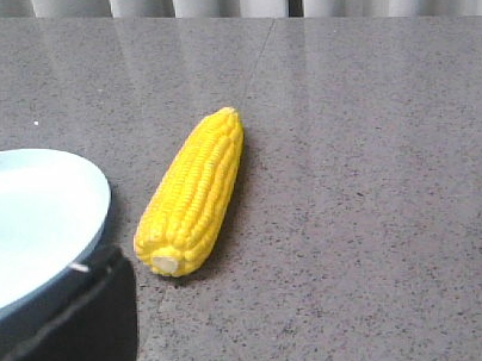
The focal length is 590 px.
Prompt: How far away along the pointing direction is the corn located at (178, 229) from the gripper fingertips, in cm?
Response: Approximately 22.7 centimeters.

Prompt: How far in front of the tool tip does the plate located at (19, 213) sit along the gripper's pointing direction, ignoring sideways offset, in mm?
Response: Approximately 298 millimeters.

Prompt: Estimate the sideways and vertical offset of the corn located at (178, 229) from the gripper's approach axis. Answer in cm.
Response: Left 8.9 centimeters, then down 12.3 centimeters.

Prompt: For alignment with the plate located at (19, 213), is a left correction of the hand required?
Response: Yes.

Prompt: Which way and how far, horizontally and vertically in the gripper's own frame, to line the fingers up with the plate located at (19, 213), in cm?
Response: Left 22.7 centimeters, then down 15.1 centimeters.

